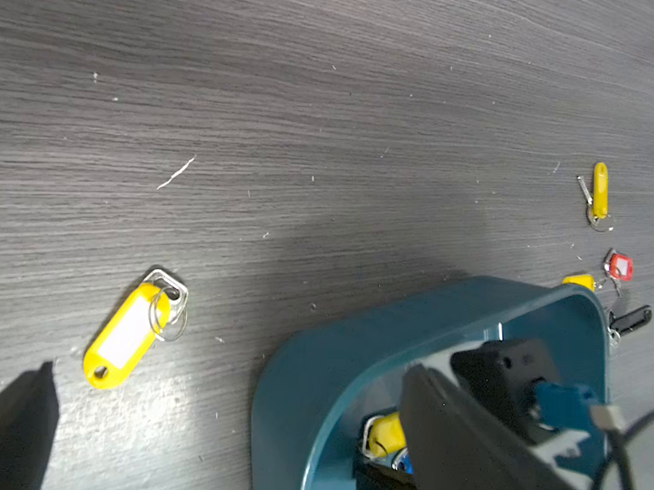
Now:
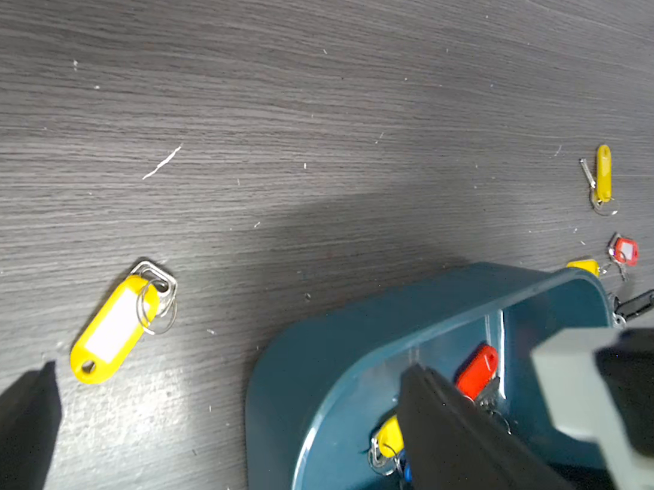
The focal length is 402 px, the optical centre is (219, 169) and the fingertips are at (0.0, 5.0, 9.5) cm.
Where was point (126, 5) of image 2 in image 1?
[145, 20]
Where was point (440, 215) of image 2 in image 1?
[441, 228]
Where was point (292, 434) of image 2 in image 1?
[299, 441]
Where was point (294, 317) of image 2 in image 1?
[299, 326]
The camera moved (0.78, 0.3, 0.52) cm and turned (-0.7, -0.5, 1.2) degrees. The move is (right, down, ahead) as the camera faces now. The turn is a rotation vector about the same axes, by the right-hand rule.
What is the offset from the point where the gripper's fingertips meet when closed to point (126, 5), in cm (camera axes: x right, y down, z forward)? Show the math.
Match in image 1: (145, 20)
Lens distortion: small
Corrected for the turn = (145, 20) rotated by (0.7, 0.5, -1.2) degrees = (145, 16)
Disparity in x = 145 − 126 = 19 px
Pixels from centre = 145 − 219 = -74 px
Depth = (focal length × move right − pixels from centre × move ahead) ÷ disparity = (402 × 0.78 − (-74) × 0.52) ÷ 19 = (313.56 − (-38.48)) ÷ 19 = 352.04 ÷ 19 = 18.5 cm
Right of the camera ≈ -4.3 cm
Down from the camera ≈ -7.1 cm
Offset = (right, down, depth) − fingertips = (-4.3, -7.1, 18.5) − (0.0, 5.0, 9.5) = (-4.3, -12.1, 9.0) cm
Is that point where the fingertips would close? no
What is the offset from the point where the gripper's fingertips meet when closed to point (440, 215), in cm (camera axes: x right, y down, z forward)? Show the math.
Match in image 1: (441, 228)
Lens distortion: small
Corrected for the turn = (441, 228) rotated by (0.7, 0.5, -1.2) degrees = (446, 219)
Disparity in x = 446 − 440 = 6 px, too small to triangulate
Depth ≈ 27.9 cm
Right of the camera ≈ 15.3 cm
Down from the camera ≈ 3.0 cm
Offset = (right, down, depth) − fingertips = (15.3, 3.0, 27.9) − (0.0, 5.0, 9.5) = (15.3, -2.0, 18.4) cm
Is that point where the fingertips would close? no
